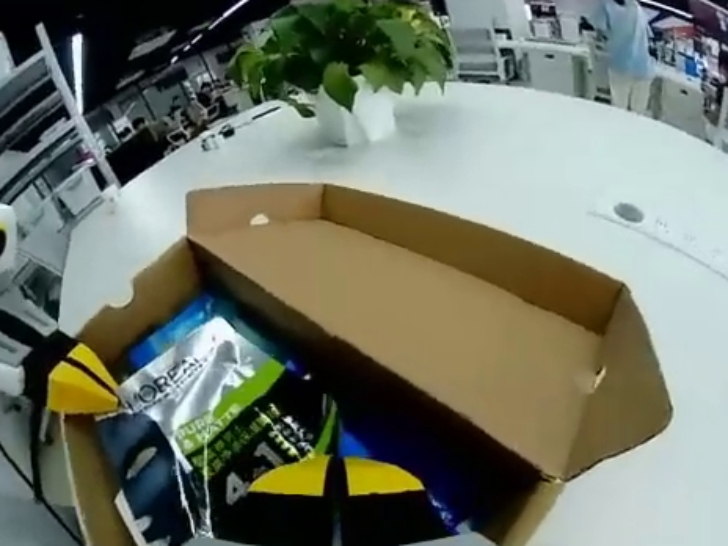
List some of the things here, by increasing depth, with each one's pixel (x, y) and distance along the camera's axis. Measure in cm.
1. blue plastic package: [457, 490]; 12.1 cm
2. blue plastic package: [201, 309]; 27.4 cm
3. gray chair: [477, 57]; 207.9 cm
4. gray chair: [176, 135]; 438.7 cm

